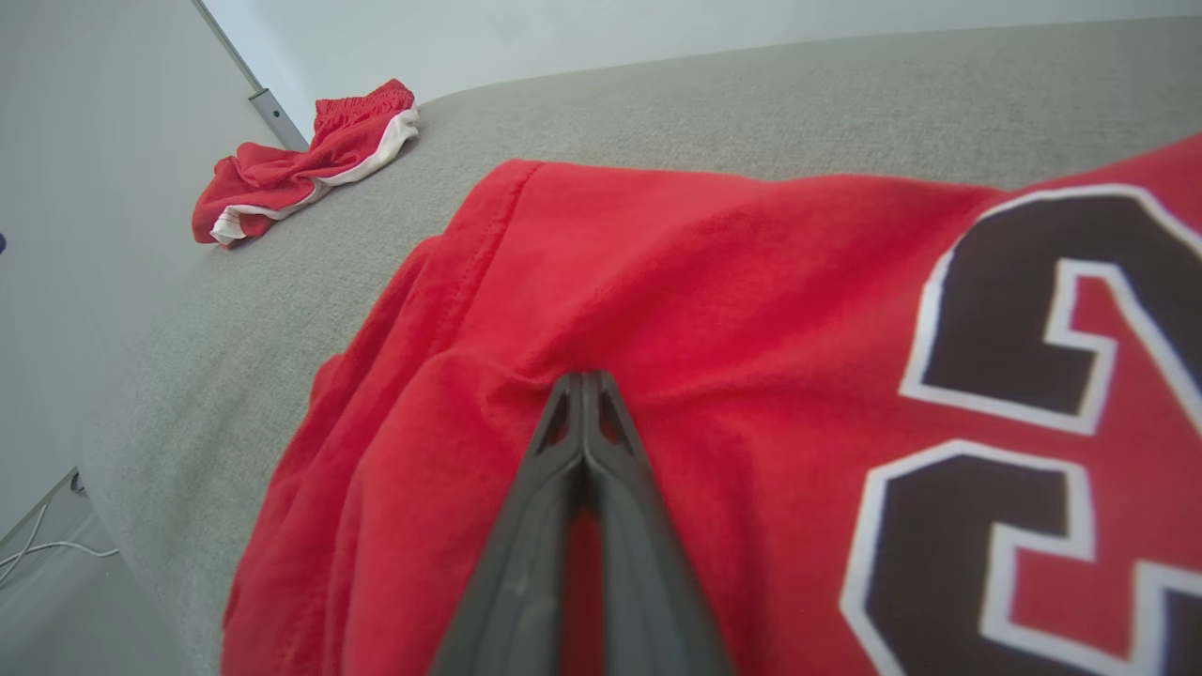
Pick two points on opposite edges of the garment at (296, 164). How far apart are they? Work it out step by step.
Real size ≈ 19.8 cm
Endpoints: (191, 223), (414, 99)
Apparent size = √((414 - 191)² + (223 - 99)²) = 255 px
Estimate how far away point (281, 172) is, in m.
0.319
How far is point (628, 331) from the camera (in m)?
0.103
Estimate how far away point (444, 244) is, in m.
0.140
